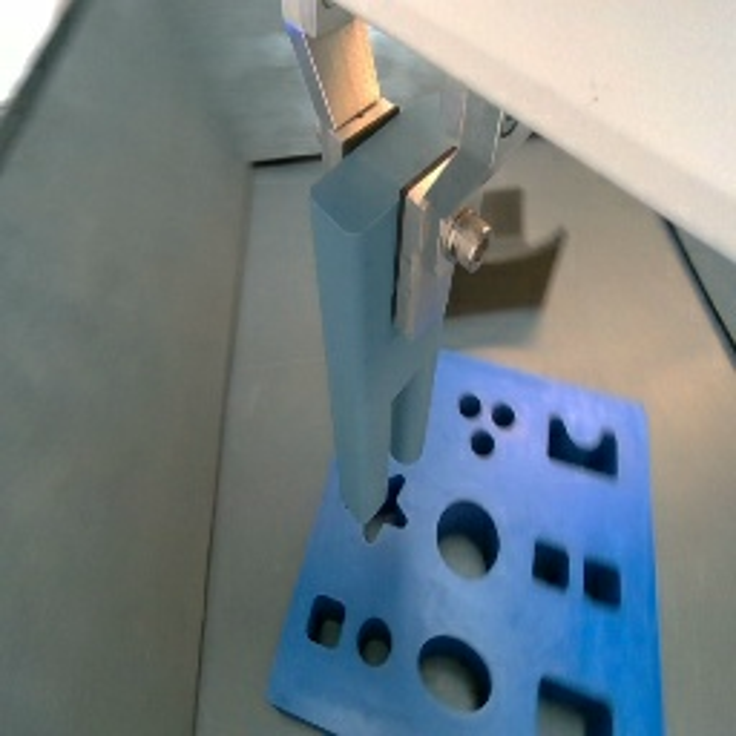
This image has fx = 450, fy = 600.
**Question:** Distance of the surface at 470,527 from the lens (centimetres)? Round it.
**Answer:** Depth: 35 cm.

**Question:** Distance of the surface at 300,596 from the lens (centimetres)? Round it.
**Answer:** Depth: 30 cm.

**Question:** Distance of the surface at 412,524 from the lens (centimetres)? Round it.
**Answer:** Depth: 32 cm.

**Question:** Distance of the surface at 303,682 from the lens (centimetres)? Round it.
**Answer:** Depth: 28 cm.

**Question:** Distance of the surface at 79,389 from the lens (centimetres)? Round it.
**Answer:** Depth: 33 cm.

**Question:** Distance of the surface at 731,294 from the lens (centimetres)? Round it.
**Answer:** Depth: 45 cm.

